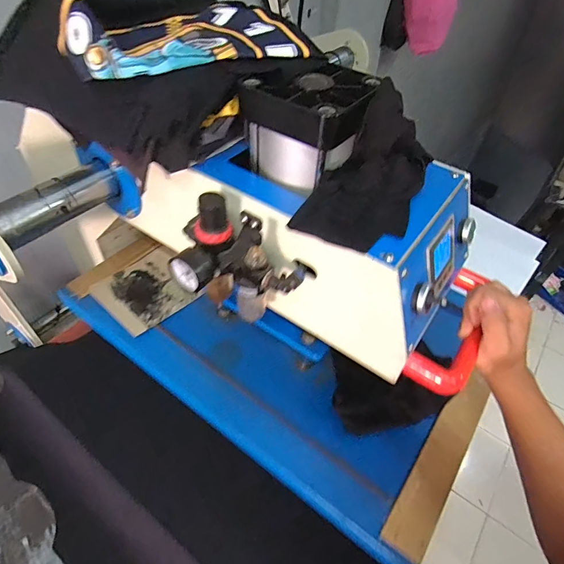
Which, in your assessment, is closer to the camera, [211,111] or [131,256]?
[211,111]

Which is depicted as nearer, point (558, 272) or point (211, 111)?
point (211, 111)

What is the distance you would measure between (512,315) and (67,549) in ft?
2.128

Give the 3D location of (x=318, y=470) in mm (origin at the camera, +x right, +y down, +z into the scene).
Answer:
(43, 224, 452)

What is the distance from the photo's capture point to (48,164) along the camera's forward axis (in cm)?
65.7

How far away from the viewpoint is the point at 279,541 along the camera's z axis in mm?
519

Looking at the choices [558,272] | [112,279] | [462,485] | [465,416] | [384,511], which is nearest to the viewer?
[384,511]

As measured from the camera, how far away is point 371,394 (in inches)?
20.09

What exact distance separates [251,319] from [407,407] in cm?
24.2

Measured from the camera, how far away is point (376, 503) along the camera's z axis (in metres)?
0.432

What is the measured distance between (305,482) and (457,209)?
352 mm

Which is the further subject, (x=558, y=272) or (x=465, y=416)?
(x=558, y=272)

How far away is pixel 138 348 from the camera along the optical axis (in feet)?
1.857

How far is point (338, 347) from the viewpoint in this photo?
17.20 inches

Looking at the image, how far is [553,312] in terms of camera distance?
6.970 ft

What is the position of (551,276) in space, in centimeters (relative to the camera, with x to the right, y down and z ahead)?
(163.4, -3.2, 232.7)

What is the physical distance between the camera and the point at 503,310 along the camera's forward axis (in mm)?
379

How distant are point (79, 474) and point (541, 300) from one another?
237.5 centimetres

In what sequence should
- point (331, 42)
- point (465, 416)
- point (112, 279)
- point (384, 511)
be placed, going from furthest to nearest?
point (331, 42) → point (112, 279) → point (465, 416) → point (384, 511)

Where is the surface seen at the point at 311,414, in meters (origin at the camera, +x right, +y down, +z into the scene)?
(0.038, 0.171, 0.494)

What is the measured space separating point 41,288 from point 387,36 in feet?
5.307

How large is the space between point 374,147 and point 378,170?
0.85 inches

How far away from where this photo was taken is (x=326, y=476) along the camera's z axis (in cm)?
44.9
